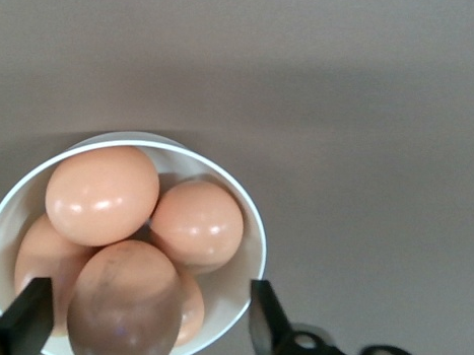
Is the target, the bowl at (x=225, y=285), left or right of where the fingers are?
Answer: Right for the bowl at (x=225, y=285).
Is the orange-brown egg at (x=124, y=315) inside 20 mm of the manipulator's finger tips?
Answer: no
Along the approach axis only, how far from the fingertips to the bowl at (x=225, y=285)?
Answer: The bowl at (x=225, y=285) is 15 mm ahead.
